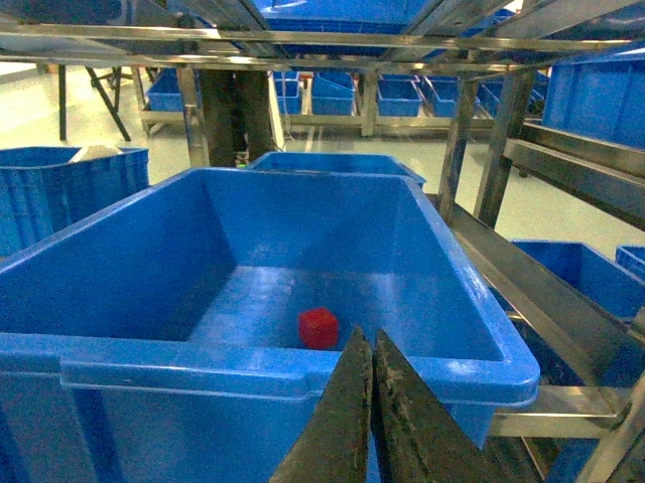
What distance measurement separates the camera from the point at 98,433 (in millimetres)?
225

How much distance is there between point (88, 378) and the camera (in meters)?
0.195

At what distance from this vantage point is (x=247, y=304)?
58.9 cm

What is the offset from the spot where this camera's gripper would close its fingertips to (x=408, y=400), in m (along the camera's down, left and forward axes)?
(0.005, -0.005, -0.028)

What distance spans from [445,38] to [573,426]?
45.6 cm

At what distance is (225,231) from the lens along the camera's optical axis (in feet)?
2.246

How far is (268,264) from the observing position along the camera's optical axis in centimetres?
70.0

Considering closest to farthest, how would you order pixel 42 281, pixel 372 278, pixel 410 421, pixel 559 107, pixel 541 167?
pixel 410 421 < pixel 42 281 < pixel 372 278 < pixel 541 167 < pixel 559 107

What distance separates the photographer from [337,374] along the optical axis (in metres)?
0.080

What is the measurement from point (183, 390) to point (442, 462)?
162mm

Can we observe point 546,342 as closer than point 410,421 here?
No

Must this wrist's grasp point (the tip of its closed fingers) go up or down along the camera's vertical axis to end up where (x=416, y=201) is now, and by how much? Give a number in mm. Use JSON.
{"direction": "up", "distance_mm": 84}

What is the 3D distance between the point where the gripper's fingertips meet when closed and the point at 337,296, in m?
0.523

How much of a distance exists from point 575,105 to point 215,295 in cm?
88.7

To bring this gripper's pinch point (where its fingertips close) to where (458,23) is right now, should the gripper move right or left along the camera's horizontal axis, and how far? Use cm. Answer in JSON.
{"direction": "right", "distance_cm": 12.3}

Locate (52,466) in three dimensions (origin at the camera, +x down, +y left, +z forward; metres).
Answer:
(0.130, 0.167, 0.243)

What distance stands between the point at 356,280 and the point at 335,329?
0.644 feet

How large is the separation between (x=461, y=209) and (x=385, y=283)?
45.2 centimetres

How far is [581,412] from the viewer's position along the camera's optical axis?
1.394 ft

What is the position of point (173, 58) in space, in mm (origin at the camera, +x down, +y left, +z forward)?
(-364, 296, 762)

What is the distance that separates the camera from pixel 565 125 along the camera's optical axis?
0.948 meters

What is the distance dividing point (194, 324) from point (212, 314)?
32mm

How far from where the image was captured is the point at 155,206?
506 millimetres

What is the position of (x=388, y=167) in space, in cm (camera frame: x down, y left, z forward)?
(-20.8, -14.4, 101.1)

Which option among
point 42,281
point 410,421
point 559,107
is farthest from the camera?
point 559,107

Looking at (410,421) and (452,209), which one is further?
(452,209)

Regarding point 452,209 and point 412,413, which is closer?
point 412,413
